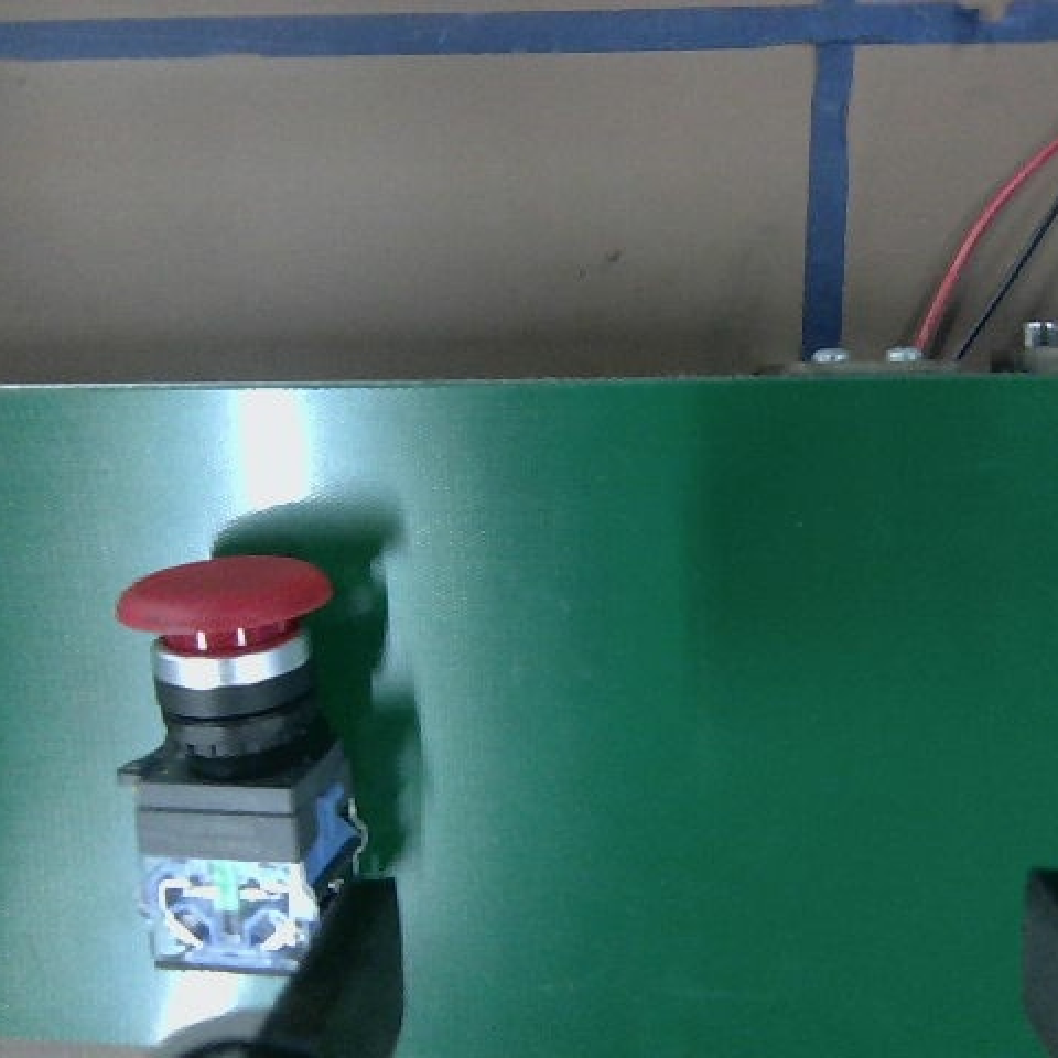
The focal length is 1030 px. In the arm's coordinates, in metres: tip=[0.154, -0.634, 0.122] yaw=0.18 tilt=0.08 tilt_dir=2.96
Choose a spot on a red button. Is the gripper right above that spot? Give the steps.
Red button: at (232, 605)
Going straight down, the gripper lands at: (708, 779)
Error right in the image ≈ -0.091 m
Error up in the image ≈ 0.042 m
Image right, in the arm's axes = (cos(yaw), sin(yaw)) = (cos(0.18), sin(0.18)) = (0.984, 0.179)
Image up, in the arm's axes = (-sin(yaw), cos(yaw)) = (-0.179, 0.984)
Move = error right · image right + error up · image up = -0.091 · (0.984, 0.179) + 0.042 · (-0.179, 0.984) = (-0.097, 0.025) m
Target = tip + move = (0.154, -0.634) + (-0.097, 0.025) = (0.057, -0.609) m
Distance to move = √((-0.097)² + 0.025²) = 0.100 m
Lined up (within 0.02 m)? 0.100 ≥ 0.02, so no
